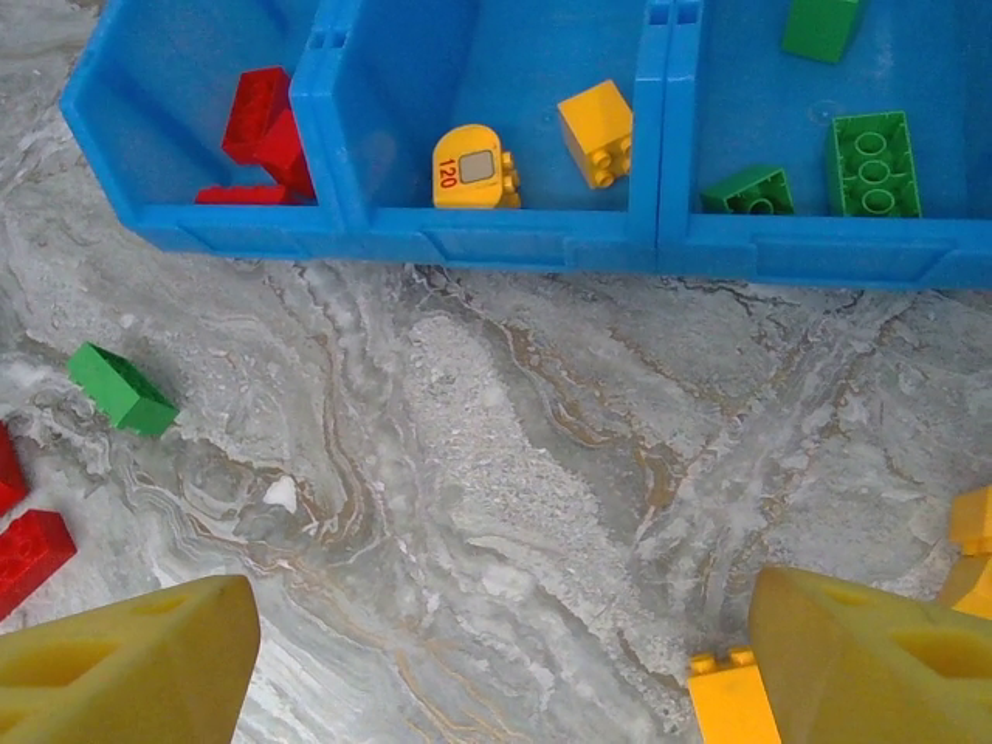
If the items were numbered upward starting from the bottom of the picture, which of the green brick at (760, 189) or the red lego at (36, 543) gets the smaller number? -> the red lego
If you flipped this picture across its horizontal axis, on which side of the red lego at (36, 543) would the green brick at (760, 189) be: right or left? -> right
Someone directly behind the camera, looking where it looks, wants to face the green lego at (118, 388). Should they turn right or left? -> left
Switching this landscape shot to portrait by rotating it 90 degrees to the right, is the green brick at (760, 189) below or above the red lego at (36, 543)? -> below
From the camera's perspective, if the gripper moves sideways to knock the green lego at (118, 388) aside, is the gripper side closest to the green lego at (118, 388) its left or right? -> left
